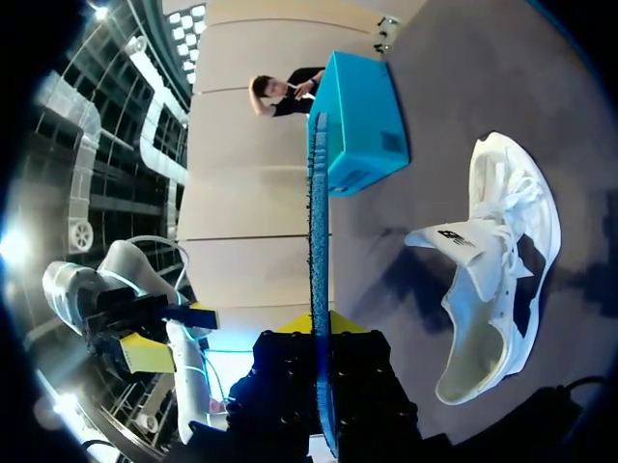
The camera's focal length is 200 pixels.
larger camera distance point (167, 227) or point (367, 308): point (167, 227)
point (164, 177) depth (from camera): 4.4 metres
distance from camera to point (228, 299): 1.8 metres
